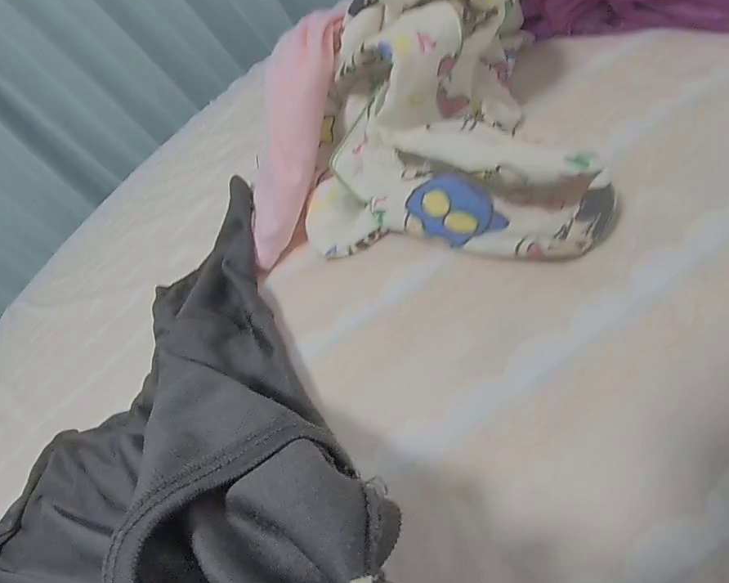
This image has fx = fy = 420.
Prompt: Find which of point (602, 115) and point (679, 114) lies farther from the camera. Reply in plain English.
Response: Between point (602, 115) and point (679, 114), the greater distance from the camera belongs to point (602, 115).

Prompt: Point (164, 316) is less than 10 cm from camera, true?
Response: no

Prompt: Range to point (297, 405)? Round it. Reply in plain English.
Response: The depth at point (297, 405) is 18 cm.

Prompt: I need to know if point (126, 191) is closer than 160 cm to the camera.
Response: yes

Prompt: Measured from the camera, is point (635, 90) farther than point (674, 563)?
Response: yes

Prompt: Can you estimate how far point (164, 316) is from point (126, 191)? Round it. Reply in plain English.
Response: Between point (126, 191) and point (164, 316), the distance is 82 cm.

